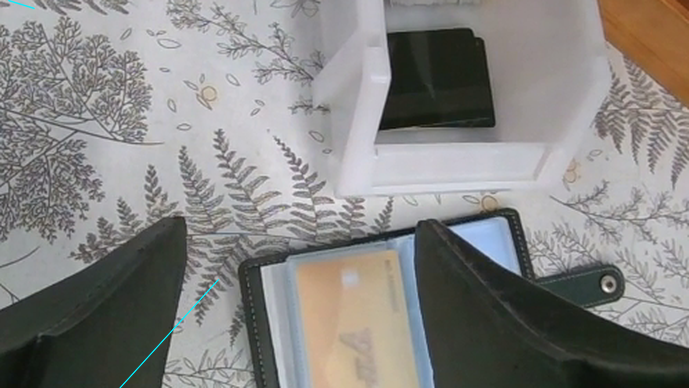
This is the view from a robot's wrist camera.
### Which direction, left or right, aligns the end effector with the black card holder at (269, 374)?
left

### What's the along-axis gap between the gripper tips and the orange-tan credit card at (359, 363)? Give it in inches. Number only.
0.9

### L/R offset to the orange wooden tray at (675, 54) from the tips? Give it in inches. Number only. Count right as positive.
8.8

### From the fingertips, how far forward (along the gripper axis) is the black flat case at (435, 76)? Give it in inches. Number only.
6.4

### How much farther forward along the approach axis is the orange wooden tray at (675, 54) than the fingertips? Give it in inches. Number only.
7.7

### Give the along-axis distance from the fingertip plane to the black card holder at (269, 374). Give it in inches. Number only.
0.6

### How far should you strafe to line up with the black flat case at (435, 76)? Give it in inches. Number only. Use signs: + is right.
2.8

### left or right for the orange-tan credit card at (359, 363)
right

